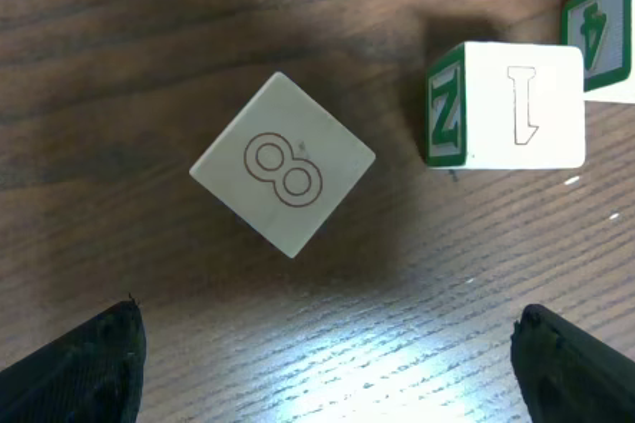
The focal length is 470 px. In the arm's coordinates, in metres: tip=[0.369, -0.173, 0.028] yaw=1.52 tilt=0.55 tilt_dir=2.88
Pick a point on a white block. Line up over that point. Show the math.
White block: at (503, 88)
Spot straight below the gripper: (308, 294)
Offset right in the image ≈ 0.043 m
Offset up in the image ≈ 0.054 m
Image right, in the arm's axes = (cos(yaw), sin(yaw)) = (cos(1.52), sin(1.52)) = (0.051, 0.999)
Image up, in the arm's axes = (-sin(yaw), cos(yaw)) = (-0.999, 0.051)
Move = offset right * image right + offset up * image up = 0.043 * (0.051, 0.999) + 0.054 * (-0.999, 0.051) = (-0.052, 0.046) m
New position = tip + move = (0.369, -0.173) + (-0.052, 0.046) = (0.317, -0.127) m
Distance to move = sqrt((-0.052)^2 + 0.046^2) = 0.069 m
Lined up before the move (within 0.02 m)? 0.069 >= 0.02, so no
